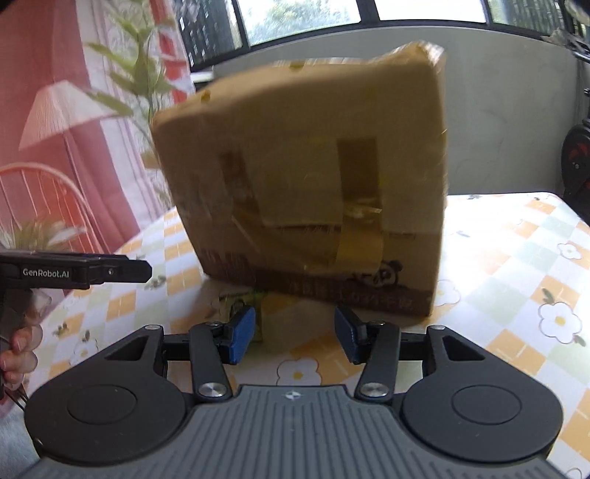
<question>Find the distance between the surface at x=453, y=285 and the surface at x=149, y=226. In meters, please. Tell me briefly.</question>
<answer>Just about 0.65 m.</answer>
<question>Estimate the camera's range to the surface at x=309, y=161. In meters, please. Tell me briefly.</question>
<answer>Somewhere near 0.20 m.</answer>
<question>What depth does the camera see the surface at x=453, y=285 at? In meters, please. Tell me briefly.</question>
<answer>Looks like 0.26 m.</answer>
